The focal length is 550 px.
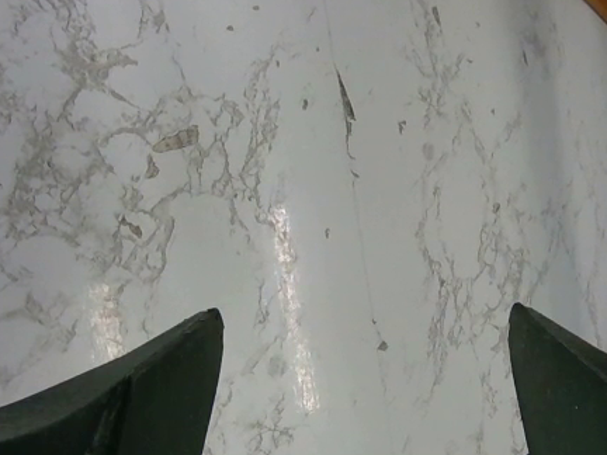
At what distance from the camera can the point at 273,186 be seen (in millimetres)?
321

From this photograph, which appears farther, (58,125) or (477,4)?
(477,4)

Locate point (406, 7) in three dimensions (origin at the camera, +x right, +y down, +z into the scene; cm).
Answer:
(7.5, -15.9, 39.7)

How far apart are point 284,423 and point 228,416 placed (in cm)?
3.8

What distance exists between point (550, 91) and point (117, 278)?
1.456 ft

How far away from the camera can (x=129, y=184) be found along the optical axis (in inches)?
10.71

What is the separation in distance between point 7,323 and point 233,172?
0.420 ft

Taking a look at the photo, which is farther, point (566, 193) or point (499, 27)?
point (566, 193)

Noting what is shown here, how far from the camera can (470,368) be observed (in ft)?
1.39

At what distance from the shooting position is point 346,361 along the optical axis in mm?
347

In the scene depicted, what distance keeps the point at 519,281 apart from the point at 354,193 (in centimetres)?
20.9

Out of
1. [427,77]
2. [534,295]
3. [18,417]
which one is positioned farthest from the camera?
[534,295]

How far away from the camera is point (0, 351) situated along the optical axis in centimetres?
23.7

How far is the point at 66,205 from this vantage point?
25.5 cm

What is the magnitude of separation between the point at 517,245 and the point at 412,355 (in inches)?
6.45

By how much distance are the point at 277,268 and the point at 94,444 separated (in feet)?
0.78

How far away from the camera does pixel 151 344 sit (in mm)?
120

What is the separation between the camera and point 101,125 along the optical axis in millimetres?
266

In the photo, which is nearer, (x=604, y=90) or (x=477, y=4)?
(x=477, y=4)

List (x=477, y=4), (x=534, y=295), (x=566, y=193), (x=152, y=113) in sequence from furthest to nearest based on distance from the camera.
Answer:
(x=566, y=193) → (x=534, y=295) → (x=477, y=4) → (x=152, y=113)

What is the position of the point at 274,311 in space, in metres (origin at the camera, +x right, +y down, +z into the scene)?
(-0.016, 0.048, 0.317)

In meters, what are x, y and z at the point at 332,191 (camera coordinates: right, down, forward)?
(0.019, -0.022, 0.346)

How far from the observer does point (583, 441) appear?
9.0 cm
